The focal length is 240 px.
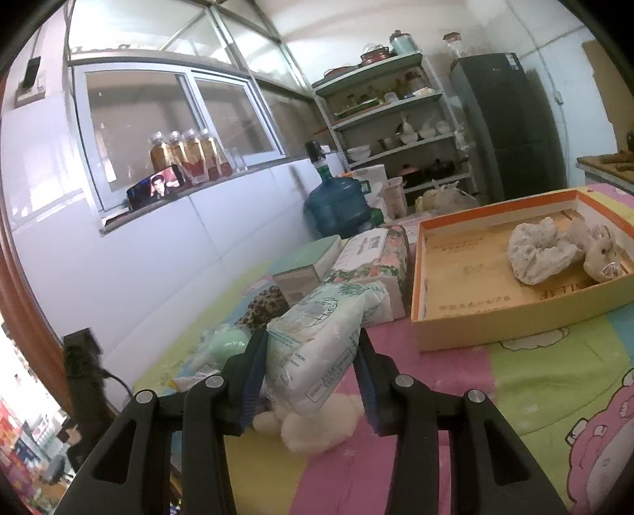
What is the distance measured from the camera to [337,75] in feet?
4.958

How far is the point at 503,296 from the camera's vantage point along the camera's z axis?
175 millimetres

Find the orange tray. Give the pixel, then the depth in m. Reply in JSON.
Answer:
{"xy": [455, 329], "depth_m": 0.154}

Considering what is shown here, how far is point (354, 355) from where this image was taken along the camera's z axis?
0.104m

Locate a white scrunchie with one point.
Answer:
(538, 254)

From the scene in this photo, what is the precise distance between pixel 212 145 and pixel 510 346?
82.0cm

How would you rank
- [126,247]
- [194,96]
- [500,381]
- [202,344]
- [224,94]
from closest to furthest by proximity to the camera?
[500,381] < [202,344] < [126,247] < [194,96] < [224,94]

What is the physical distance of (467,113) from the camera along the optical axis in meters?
1.394

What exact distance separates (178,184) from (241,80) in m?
0.988

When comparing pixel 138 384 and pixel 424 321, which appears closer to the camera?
pixel 424 321

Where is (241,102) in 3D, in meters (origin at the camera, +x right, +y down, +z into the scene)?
(-0.366, -0.880, 1.017)

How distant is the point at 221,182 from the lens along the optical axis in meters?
0.665

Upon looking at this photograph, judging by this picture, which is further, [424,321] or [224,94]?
[224,94]

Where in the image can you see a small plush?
(602, 254)

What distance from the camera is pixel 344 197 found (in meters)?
1.013

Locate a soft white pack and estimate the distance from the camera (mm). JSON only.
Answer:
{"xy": [317, 340], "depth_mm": 94}

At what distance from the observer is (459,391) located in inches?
5.06

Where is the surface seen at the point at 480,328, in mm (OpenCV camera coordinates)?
(123, 42, 144)

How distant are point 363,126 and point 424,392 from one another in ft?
7.538

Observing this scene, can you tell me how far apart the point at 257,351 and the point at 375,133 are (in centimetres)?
226.2

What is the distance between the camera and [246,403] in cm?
7.1
